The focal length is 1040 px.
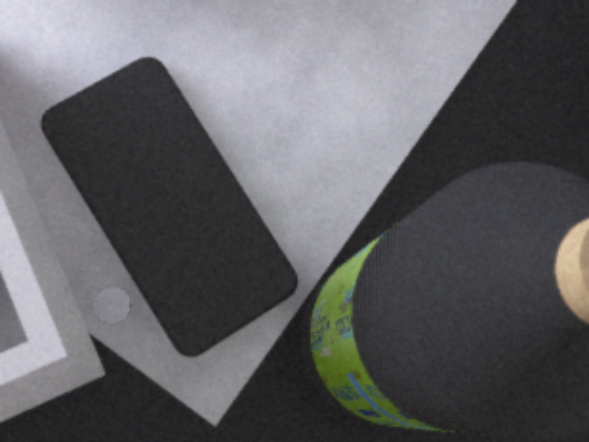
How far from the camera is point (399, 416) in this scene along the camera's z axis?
41.5 centimetres

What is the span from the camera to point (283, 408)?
54.7 cm

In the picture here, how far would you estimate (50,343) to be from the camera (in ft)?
1.052

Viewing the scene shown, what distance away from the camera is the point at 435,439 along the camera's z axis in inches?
21.79

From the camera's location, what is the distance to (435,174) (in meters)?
0.578

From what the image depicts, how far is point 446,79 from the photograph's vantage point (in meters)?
0.585

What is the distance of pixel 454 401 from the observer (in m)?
0.319
